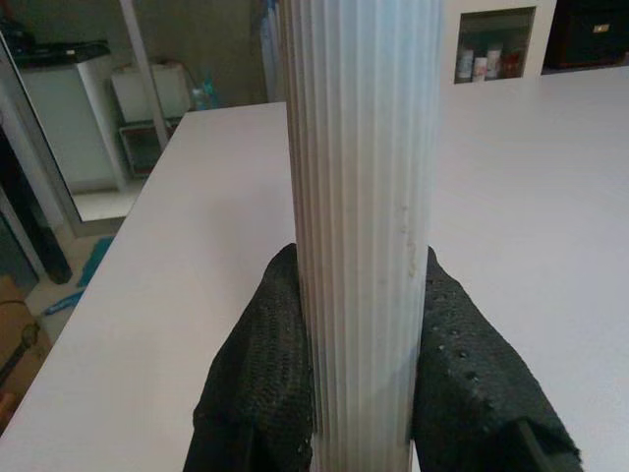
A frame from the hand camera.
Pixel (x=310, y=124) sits 5.9 centimeters from the camera.
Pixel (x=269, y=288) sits 7.3 centimeters from the camera.
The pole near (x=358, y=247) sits 6.0 centimeters from the camera.
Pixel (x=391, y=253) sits 6.0 centimeters from the camera.
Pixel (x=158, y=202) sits 42.0 centimeters from the camera.
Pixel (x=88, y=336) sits 25.6 centimeters from the camera.
